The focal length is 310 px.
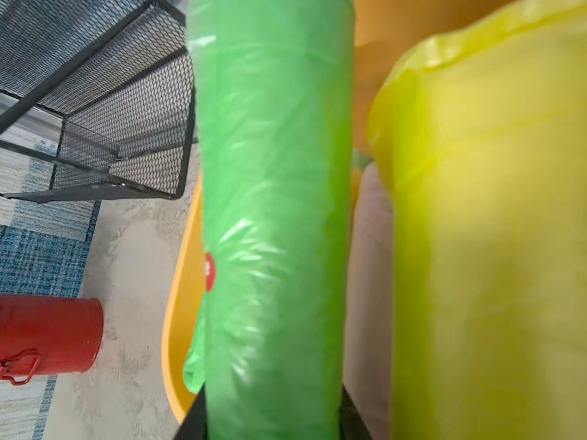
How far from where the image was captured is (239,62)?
7.0 centimetres

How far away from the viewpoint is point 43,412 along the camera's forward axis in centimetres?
49.6

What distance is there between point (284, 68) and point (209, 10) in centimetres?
2.4

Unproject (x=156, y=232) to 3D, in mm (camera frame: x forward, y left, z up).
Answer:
(379, 174, -14)

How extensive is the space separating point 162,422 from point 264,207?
1.031 feet

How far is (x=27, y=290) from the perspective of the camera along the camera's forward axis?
1.557 ft

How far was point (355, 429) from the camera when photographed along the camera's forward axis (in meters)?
0.073

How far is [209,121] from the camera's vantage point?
7.6 cm

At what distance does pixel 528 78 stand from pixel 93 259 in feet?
1.811

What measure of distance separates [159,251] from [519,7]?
374mm

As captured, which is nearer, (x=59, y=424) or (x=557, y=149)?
(x=557, y=149)

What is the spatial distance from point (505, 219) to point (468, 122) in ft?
0.066

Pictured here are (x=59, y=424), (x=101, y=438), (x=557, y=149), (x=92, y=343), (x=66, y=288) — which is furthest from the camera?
(x=66, y=288)

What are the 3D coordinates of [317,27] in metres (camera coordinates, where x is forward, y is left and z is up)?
(0.072, -0.005, 0.041)

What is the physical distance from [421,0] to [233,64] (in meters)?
0.149

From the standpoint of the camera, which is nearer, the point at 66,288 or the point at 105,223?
the point at 105,223

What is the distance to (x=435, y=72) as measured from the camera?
0.237 feet

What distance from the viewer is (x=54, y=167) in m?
0.465

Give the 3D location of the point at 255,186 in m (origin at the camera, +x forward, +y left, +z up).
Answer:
(0.071, 0.009, 0.007)

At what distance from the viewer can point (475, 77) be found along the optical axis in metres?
0.069

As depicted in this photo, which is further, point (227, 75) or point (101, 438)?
point (101, 438)

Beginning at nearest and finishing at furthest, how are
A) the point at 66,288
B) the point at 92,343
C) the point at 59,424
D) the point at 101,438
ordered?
the point at 101,438
the point at 92,343
the point at 59,424
the point at 66,288

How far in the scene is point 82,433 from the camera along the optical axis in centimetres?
37.4
